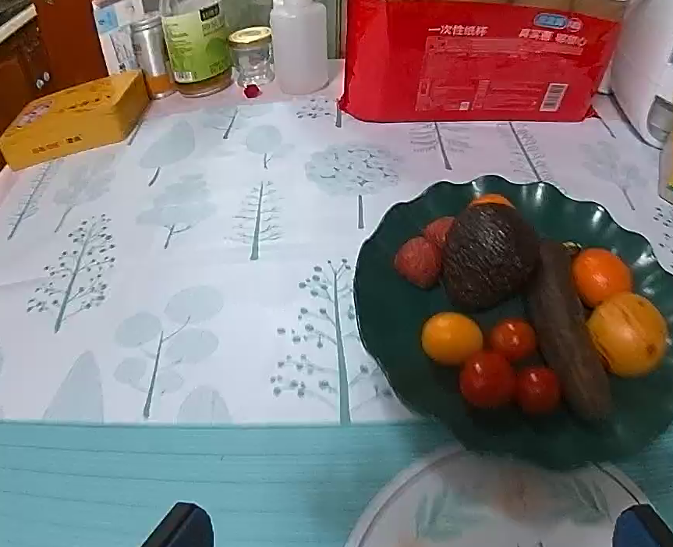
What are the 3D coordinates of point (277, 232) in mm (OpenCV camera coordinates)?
(-46, -33, 372)

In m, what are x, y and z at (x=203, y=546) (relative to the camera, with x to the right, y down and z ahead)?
(-0.034, 0.062, 0.098)

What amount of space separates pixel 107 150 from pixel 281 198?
0.809 ft

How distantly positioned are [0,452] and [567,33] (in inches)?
23.02

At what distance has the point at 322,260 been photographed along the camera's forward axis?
0.350m

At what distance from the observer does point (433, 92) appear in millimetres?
443

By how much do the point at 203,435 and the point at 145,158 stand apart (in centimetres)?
31.8

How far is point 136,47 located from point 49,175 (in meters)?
0.185

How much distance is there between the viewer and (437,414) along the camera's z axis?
23.9 cm

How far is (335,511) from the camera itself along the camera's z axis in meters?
0.231

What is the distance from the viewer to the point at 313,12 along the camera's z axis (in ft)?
1.527

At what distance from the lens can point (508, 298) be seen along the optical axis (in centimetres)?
28.9

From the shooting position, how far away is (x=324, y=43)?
50.2 cm

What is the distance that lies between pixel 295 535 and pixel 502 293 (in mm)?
186

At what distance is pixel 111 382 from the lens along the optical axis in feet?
0.959

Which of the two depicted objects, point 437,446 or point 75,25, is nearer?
point 437,446

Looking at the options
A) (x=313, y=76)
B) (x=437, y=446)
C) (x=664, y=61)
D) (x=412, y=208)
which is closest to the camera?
(x=437, y=446)

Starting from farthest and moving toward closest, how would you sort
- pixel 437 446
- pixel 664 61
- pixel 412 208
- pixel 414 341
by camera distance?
pixel 664 61, pixel 412 208, pixel 414 341, pixel 437 446

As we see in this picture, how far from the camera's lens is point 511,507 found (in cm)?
22.4

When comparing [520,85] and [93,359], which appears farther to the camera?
[520,85]

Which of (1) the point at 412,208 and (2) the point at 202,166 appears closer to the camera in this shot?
(1) the point at 412,208

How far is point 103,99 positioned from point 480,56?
0.402 meters

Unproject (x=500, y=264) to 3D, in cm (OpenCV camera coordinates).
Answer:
(9.6, -0.8, 27.5)
